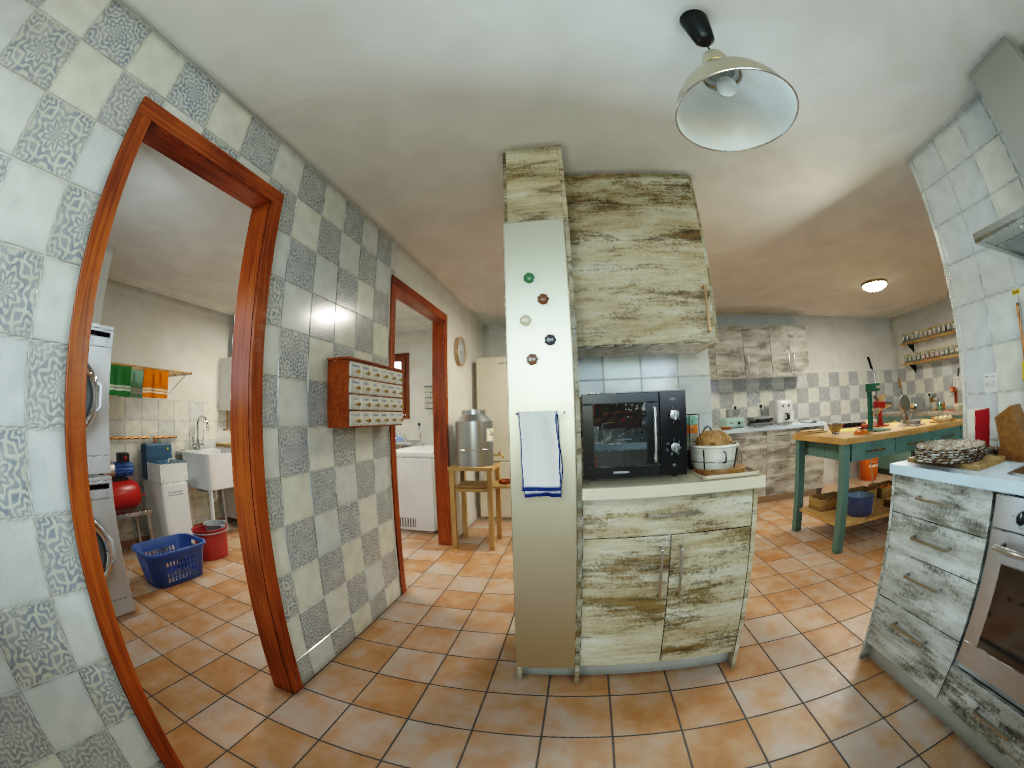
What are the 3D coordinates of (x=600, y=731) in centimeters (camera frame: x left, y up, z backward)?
(-32.4, -127.2, -102.7)

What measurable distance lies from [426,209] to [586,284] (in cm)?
106.8

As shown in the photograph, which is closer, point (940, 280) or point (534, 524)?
point (534, 524)

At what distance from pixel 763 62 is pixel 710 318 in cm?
114.7

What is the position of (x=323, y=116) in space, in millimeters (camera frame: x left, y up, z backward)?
(758, 1075, -1209)

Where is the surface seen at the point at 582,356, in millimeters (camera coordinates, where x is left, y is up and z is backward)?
(-367, 143, -2031)

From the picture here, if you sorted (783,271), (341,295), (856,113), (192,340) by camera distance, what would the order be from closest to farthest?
(856,113)
(341,295)
(783,271)
(192,340)

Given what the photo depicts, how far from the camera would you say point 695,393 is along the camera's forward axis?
6.406 ft

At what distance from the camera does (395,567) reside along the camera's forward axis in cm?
228.8

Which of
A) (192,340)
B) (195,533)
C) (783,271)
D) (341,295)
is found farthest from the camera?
(192,340)

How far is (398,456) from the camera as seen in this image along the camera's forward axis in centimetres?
382.4

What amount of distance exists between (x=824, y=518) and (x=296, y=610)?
11.796 ft

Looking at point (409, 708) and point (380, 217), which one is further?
point (380, 217)

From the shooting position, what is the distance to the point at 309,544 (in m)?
1.50

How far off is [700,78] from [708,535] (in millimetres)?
1505

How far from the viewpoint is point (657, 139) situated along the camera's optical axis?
145.8cm

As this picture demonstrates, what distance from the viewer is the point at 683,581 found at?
1333mm

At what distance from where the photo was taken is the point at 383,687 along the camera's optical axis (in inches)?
51.25

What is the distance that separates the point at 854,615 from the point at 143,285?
5.76 meters

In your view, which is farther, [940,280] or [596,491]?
[940,280]

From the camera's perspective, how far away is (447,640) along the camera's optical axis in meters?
1.76

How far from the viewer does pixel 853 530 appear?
94.88 inches

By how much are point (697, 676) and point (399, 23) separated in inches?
106.02
